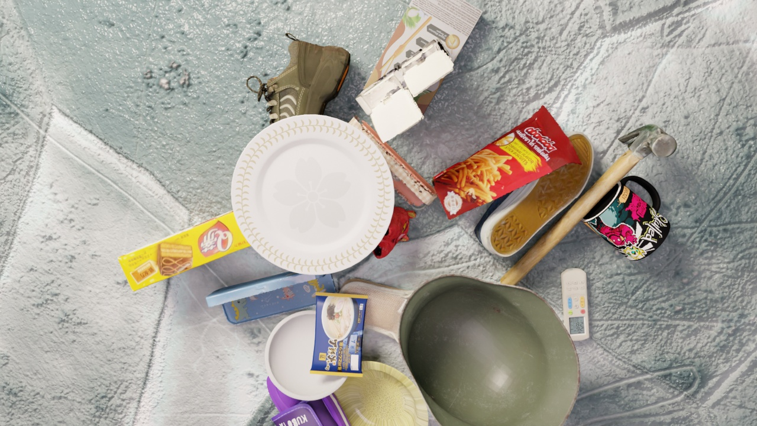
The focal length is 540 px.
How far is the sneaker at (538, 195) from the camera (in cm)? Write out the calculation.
Edges: (483, 246), (592, 147)
Real size parallel to the image plane ≈ 23.1 cm
Size in pixels = √((592 − 483)² + (246 − 147)²) = 147 px
Depth = focal length × real size ÷ size in pixels = 540 × 23.1 ÷ 147 = 84.9 cm
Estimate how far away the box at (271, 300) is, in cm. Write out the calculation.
Edges: (210, 306), (333, 278)
Real size parallel to the image plane ≈ 21.4 cm
Size in pixels = √((333 − 210)² + (306 − 278)²) = 126 px
Depth = focal length × real size ÷ size in pixels = 540 × 21.4 ÷ 126 = 91.7 cm
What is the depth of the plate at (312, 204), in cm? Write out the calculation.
Edges: (231, 195), (394, 195)
Real size parallel to the image plane ≈ 24.5 cm
Size in pixels = 394 − 231 = 163 px
Depth = focal length × real size ÷ size in pixels = 540 × 24.5 ÷ 163 = 81.2 cm
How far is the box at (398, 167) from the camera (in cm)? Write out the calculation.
Edges: (349, 121), (432, 202)
Real size parallel to the image plane ≈ 18.5 cm
Size in pixels = √((432 − 349)² + (202 − 121)²) = 116 px
Depth = focal length × real size ÷ size in pixels = 540 × 18.5 ÷ 116 = 86.1 cm
